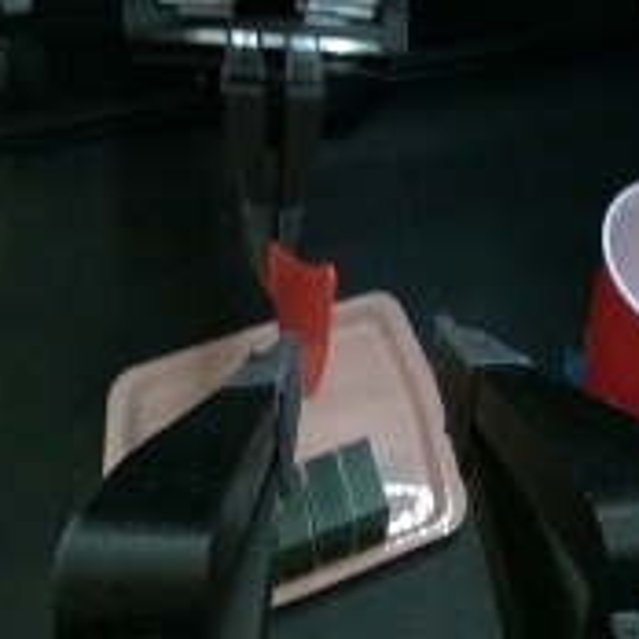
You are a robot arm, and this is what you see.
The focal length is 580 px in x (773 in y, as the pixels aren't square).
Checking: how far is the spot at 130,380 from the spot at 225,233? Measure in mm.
Approximately 132 mm.
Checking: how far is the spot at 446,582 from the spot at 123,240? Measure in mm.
Approximately 332 mm.
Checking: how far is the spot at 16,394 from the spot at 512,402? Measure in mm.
Approximately 412 mm.
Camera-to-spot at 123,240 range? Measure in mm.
It's roughly 497 mm from the lens.
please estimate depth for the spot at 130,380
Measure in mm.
Somewhere near 417 mm.
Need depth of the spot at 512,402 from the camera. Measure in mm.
Approximately 99 mm.
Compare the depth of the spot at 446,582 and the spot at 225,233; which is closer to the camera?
Looks like the spot at 446,582.
